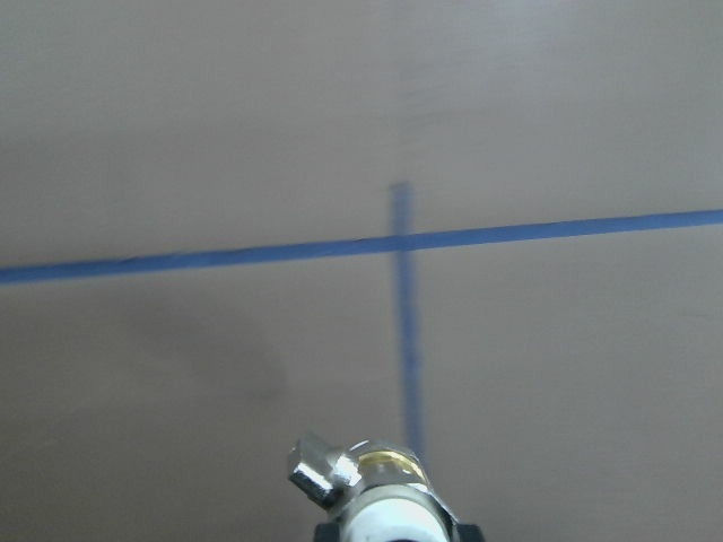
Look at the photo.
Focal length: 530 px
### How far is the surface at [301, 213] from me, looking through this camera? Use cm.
32.4 centimeters

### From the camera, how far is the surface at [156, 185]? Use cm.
31.4 centimeters

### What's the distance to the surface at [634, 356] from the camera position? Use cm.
34.6 centimeters

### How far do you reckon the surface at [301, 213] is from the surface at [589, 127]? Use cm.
20.3 centimeters

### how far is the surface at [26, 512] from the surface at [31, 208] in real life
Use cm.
17.2 centimeters

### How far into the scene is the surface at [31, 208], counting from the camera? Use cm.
30.4 centimeters

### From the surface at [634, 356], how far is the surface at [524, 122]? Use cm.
17.0 centimeters

